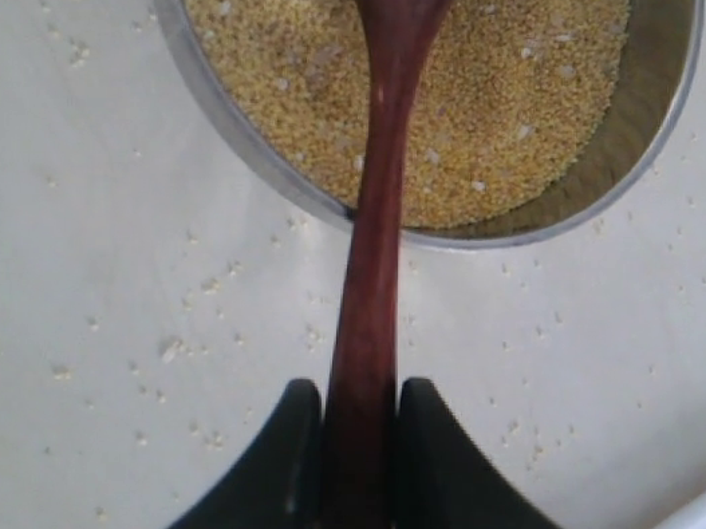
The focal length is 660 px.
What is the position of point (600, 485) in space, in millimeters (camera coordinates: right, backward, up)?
(88, -237, -79)

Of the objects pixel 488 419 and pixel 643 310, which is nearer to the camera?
pixel 488 419

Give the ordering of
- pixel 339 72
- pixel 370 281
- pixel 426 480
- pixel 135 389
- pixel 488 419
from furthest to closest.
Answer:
pixel 488 419
pixel 135 389
pixel 339 72
pixel 370 281
pixel 426 480

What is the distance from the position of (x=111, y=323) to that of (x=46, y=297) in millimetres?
17

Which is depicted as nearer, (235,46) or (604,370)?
(235,46)

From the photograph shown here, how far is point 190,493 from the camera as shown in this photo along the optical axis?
187 millimetres

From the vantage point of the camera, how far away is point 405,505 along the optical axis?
3.82 inches

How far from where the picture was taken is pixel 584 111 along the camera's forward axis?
0.181 metres

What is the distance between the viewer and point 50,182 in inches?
6.86

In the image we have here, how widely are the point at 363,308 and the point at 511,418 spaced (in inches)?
5.37

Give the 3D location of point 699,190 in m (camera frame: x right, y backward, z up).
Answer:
(0.135, -0.256, 0.029)

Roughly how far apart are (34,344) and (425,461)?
0.125 m

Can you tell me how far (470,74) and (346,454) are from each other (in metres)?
0.115

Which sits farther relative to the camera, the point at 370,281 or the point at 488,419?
the point at 488,419

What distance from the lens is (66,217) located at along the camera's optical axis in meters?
0.176

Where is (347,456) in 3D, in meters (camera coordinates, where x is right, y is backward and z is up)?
(-0.001, -0.101, -0.029)

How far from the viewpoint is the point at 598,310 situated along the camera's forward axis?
9.37 inches

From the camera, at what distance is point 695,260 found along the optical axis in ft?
0.836

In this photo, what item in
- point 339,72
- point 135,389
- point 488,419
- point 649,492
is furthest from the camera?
point 649,492

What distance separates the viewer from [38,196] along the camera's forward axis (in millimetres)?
173

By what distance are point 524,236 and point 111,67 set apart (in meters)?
0.118

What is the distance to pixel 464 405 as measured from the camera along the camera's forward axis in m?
0.218
